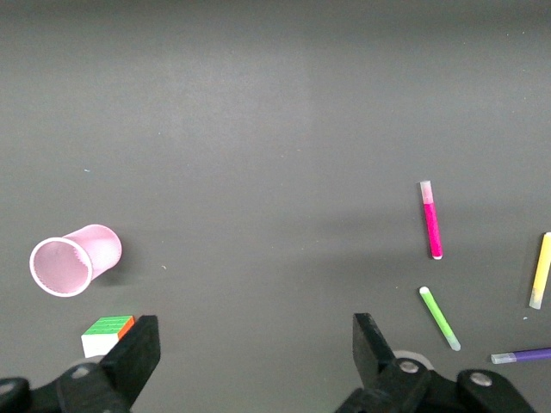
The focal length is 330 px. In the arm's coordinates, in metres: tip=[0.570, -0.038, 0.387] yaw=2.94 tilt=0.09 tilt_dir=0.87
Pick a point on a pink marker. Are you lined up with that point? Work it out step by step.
Pink marker: at (430, 220)
Spot straight below the gripper: (281, 209)
Offset right in the image ~ 0.238 m
Offset up in the image ~ -0.021 m
Image right, in the arm's axes = (cos(yaw), sin(yaw)) = (cos(2.94), sin(2.94)) = (-0.980, 0.200)
Image up, in the arm's axes = (-sin(yaw), cos(yaw)) = (-0.200, -0.980)
Move = offset right * image right + offset up * image up = 0.238 * (-0.980, 0.200) + (-0.021) * (-0.200, -0.980) = (-0.229, 0.068) m
Goal = tip + move = (0.570, -0.038) + (-0.229, 0.068) = (0.341, 0.030) m
Distance to move = sqrt((-0.229)**2 + 0.068**2) = 0.239 m
Lined up (within 0.02 m)? 0.239 >= 0.02, so no
